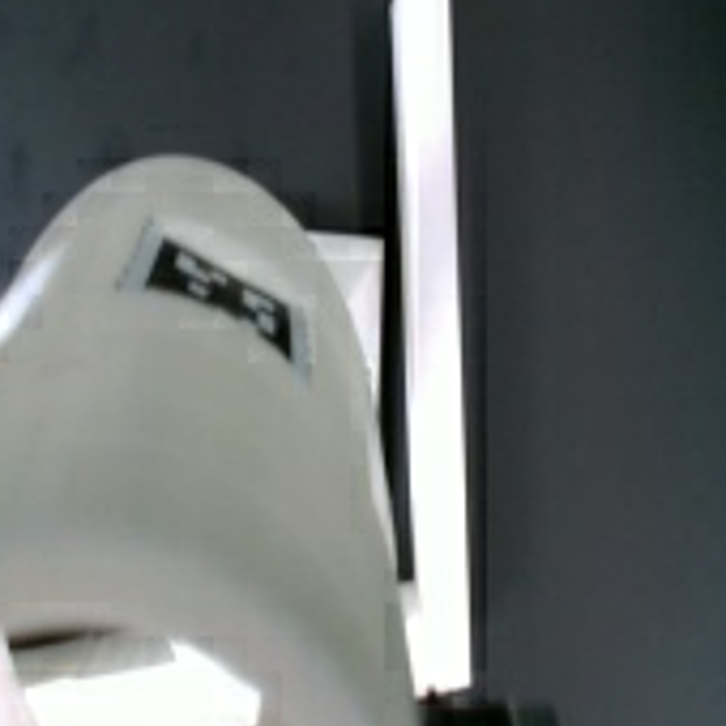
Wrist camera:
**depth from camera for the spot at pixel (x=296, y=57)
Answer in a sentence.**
The distance from the camera to the spot at pixel (x=296, y=57) comes out to 30.3 cm.

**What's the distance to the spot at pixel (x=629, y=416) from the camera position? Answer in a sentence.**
From where the picture was taken, the spot at pixel (x=629, y=416) is about 32.6 cm away.

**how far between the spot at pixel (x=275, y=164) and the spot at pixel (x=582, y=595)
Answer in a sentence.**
The spot at pixel (x=275, y=164) and the spot at pixel (x=582, y=595) sit about 18.8 cm from each other.

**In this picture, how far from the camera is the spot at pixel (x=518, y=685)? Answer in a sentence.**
The z-distance from the camera to the spot at pixel (x=518, y=685) is 33.1 cm.

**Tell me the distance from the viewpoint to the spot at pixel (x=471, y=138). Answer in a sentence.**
The spot at pixel (x=471, y=138) sits 31.1 cm from the camera.

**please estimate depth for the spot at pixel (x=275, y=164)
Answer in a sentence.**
The spot at pixel (x=275, y=164) sits 30.5 cm from the camera.

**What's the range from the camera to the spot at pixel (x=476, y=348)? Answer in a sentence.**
The spot at pixel (x=476, y=348) appears at a camera distance of 31.8 cm.

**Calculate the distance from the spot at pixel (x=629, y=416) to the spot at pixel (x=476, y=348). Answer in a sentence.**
Measured point to point, the spot at pixel (x=629, y=416) and the spot at pixel (x=476, y=348) are 7.7 cm apart.

